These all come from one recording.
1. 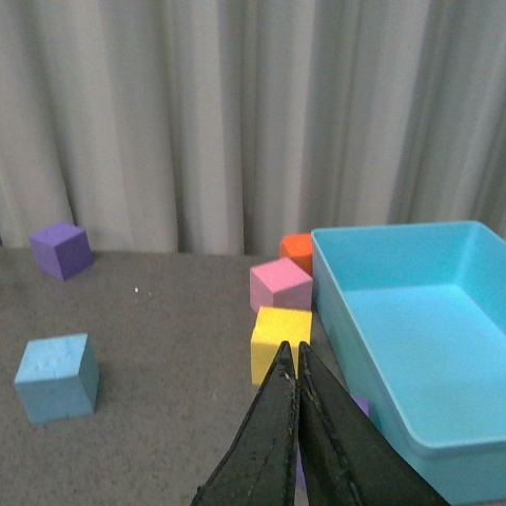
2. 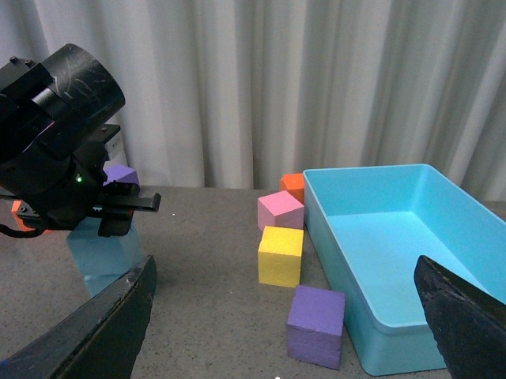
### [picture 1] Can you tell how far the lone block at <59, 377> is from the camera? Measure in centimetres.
38.6 cm

